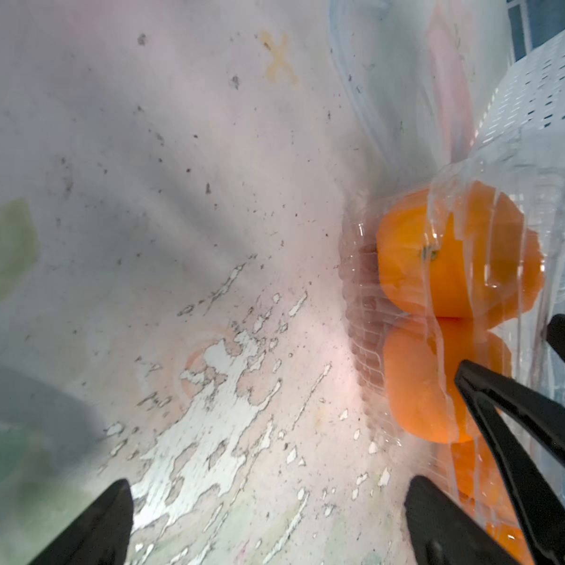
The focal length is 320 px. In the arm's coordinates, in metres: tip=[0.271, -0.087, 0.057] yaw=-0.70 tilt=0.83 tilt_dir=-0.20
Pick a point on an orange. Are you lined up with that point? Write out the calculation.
Orange: at (429, 410)
Going straight down, the gripper lands at: (187, 423)
Error right in the picture: about 0.110 m
Error up in the picture: about -0.012 m (measured in the arm's xy plane; from this camera angle, the point appears above the landing spot)
Picture right, in the arm's axes = (cos(yaw), sin(yaw)) = (cos(-0.70), sin(-0.70)) = (0.765, -0.644)
Picture up, in the arm's axes = (-sin(yaw), cos(yaw)) = (0.644, 0.765)
Move = error right * picture right + error up * picture up = 0.110 * (0.765, -0.644) + (-0.012) * (0.644, 0.765) = (0.076, -0.080) m
Goal = tip + move = (0.271, -0.087) + (0.076, -0.080) = (0.347, -0.167) m
Distance to move = sqrt(0.076^2 + (-0.080)^2) = 0.110 m
Lined up (within 0.02 m)? 0.110 >= 0.02, so no
